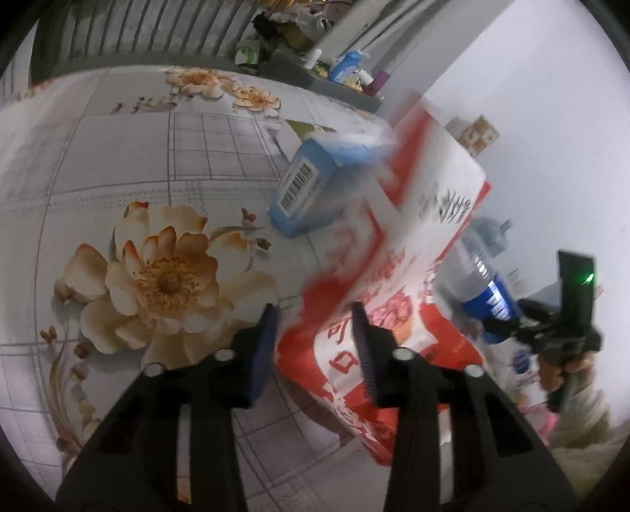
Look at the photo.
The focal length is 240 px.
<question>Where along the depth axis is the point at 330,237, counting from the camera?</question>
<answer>7.9 in</answer>
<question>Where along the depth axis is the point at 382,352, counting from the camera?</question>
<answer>3.1 in</answer>
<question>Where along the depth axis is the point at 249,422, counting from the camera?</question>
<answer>4.0 in</answer>
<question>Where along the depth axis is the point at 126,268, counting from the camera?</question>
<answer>4.2 in</answer>
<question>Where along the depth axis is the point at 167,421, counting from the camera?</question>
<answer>1.7 in</answer>
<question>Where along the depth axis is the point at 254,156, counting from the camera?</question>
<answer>8.2 in</answer>
